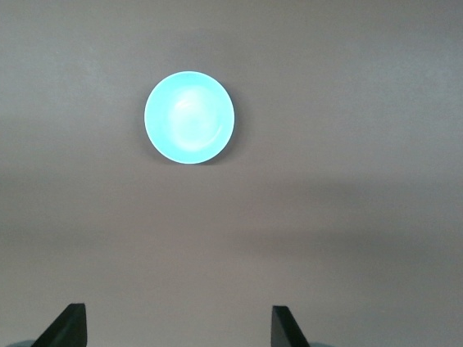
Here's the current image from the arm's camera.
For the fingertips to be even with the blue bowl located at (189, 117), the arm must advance 0.313 meters.
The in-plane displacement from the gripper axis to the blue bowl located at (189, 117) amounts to 0.005 meters to the left and 0.141 meters up.
